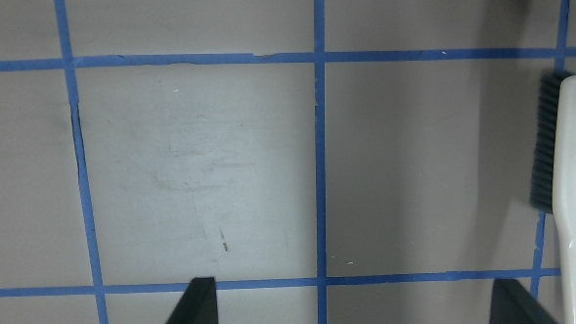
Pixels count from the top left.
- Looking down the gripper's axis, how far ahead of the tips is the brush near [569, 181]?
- roughly 27.3cm
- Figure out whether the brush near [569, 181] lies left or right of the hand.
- right
